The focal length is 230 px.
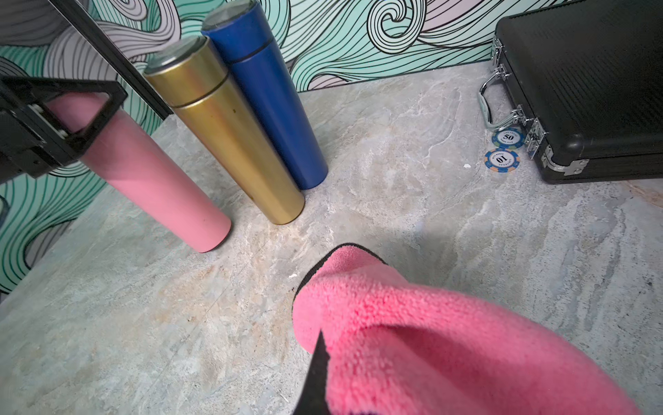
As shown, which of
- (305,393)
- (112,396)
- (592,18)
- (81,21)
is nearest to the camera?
(305,393)

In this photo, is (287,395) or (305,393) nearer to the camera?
(305,393)

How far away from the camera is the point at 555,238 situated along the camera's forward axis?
9.70 inches

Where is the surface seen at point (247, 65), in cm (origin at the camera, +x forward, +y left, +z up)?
(23.8, 9.2, 13.3)

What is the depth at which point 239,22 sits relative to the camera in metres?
0.21

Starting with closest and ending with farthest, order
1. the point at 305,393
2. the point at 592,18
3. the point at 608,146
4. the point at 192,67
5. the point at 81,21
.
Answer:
the point at 305,393 < the point at 192,67 < the point at 608,146 < the point at 592,18 < the point at 81,21

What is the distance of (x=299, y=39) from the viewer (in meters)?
0.53

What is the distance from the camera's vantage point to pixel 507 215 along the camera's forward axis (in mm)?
273

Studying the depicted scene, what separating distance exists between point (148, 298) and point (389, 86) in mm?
553

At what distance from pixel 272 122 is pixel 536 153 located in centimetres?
32.5

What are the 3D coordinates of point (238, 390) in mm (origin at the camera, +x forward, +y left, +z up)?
(247, 105, -183)

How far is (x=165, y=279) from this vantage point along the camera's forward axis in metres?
0.36

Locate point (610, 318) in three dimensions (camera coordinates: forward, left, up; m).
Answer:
(0.201, -0.236, -0.092)

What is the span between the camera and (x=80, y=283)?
1.350 ft

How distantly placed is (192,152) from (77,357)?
39.9 centimetres

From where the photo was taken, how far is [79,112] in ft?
0.70

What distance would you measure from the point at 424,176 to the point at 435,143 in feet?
0.22

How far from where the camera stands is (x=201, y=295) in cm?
32.6

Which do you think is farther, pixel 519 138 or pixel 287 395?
pixel 519 138

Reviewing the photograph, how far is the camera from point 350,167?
386 mm

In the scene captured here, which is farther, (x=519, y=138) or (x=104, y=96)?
(x=519, y=138)

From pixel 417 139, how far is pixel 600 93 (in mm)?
203

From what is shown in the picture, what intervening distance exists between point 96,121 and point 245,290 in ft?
0.75
